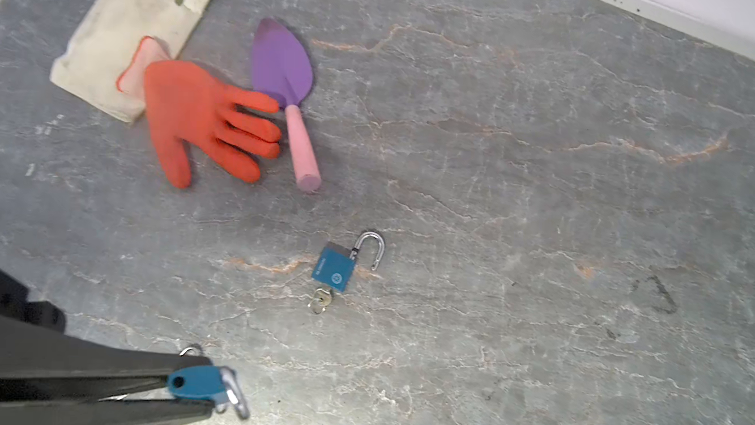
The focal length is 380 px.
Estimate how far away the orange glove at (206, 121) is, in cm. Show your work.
Actual size: about 12.9 cm
Edge pixels: (148, 126), (260, 117)
Size in pixels = sqrt((260 - 148)^2 + (126 - 117)^2) = 112 px
Distance from the camera = focal length * actual size / size in pixels = 380 * 12.9 / 112 = 43.8 cm
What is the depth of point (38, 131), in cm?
46.2
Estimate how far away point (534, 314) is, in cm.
40.3
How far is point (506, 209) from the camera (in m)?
0.423
